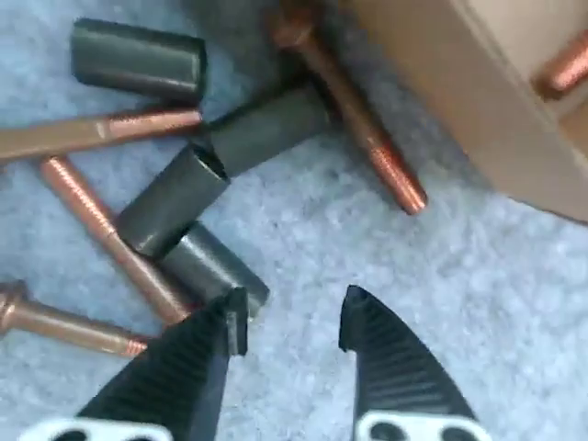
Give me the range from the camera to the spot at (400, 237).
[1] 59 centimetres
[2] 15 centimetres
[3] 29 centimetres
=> 2
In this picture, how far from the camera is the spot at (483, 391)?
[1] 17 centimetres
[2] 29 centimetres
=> 1
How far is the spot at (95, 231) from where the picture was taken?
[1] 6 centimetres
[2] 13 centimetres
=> 2
